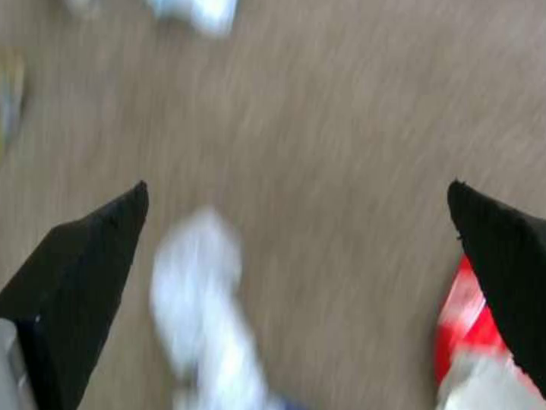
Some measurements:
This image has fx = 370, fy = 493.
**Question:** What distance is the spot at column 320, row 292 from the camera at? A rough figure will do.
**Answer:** 30 cm

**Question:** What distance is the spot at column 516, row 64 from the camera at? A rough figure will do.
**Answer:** 35 cm

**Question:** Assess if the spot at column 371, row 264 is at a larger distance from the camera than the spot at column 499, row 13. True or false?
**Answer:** false

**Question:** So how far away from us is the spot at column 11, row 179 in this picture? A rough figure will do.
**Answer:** 34 cm

